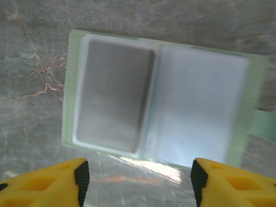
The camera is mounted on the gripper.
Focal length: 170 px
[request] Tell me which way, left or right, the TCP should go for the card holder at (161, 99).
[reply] Right, that's it.
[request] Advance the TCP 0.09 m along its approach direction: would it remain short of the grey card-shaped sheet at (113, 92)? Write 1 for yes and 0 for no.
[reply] 0
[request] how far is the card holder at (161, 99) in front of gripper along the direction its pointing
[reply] Something like 6.3 cm.
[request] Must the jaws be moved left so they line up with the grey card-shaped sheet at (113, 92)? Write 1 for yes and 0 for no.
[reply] 1
